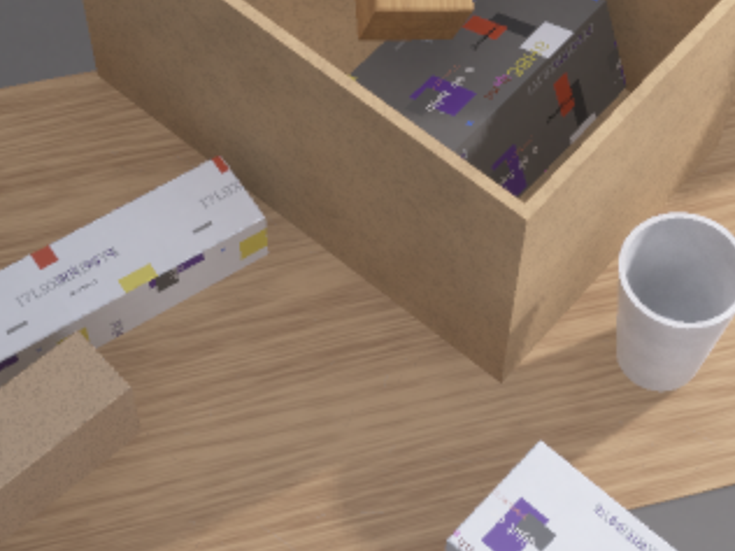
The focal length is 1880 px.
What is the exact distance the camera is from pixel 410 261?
3.171 ft

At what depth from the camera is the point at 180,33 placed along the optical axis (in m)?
0.967

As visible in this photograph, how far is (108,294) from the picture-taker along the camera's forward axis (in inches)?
38.32

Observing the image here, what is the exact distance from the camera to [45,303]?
0.970 meters

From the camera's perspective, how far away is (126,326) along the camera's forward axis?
1003 mm

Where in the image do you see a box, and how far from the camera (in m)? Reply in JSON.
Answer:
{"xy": [89, 284], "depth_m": 0.976}

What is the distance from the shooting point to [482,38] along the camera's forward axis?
3.297ft

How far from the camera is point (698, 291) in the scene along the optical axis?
3.212ft
